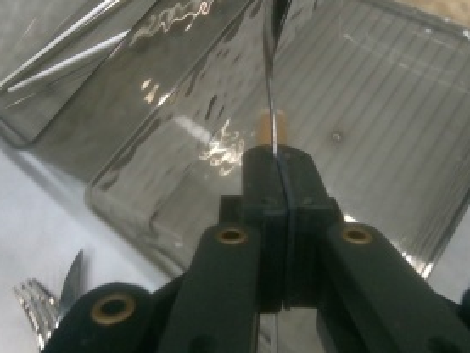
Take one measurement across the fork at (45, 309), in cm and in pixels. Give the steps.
Physical size ≈ 2.4 cm
Endpoints: (27, 318), (58, 304)
Apparent size = sqrt((58 - 27)^2 + (318 - 304)^2) = 34 px
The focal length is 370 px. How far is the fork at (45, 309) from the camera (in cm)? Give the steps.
Distance from the camera = focal length * physical size / apparent size = 370 * 2.4 / 34 = 26.1 cm
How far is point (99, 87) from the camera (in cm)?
22.6
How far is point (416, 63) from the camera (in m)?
0.269
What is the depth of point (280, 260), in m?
0.079
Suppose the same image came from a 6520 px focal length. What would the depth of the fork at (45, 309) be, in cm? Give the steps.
Distance from the camera = focal length * physical size / apparent size = 6520 * 2.4 / 34 = 460.2 cm
